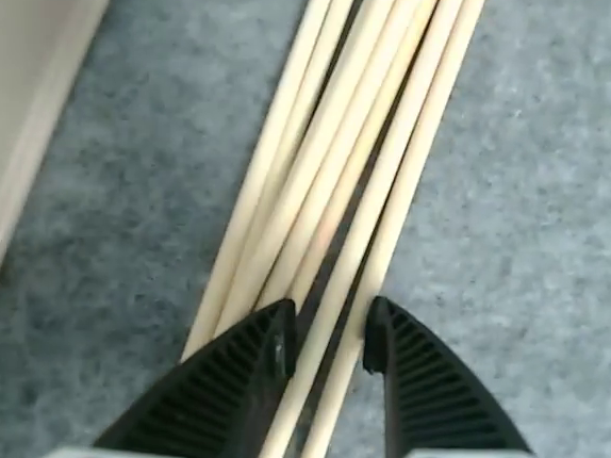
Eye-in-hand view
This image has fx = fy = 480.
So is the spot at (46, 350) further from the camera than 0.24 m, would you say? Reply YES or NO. NO
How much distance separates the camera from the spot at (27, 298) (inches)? approximately 5.2 in
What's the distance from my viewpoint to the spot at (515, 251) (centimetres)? approximately 12.3 cm
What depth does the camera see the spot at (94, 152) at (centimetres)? approximately 13.3 cm
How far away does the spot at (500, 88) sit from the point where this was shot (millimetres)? approximately 127 mm
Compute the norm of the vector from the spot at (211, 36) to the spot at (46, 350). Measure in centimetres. approximately 9.5 cm
